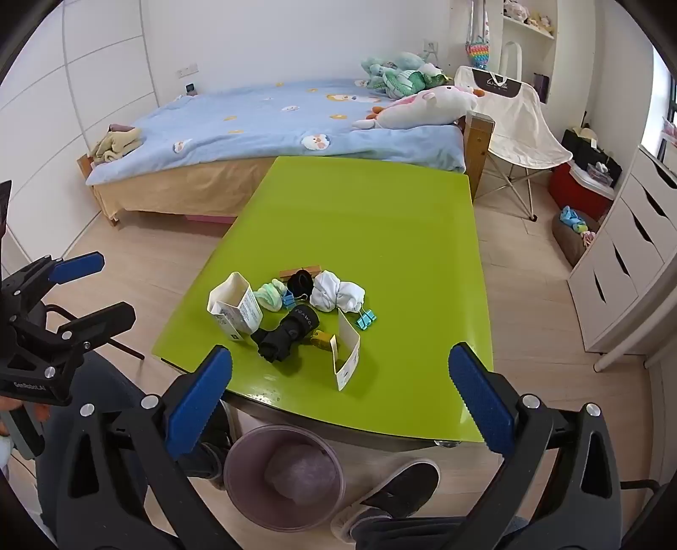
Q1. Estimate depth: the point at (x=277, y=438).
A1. It's about 446 mm away.

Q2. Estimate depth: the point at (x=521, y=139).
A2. It's about 1026 mm away.

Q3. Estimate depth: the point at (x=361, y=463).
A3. It's about 502 mm away.

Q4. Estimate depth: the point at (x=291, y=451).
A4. It's about 487 mm away.

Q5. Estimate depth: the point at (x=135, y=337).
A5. It's about 740 mm away.

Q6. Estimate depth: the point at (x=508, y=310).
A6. It's about 749 mm away.

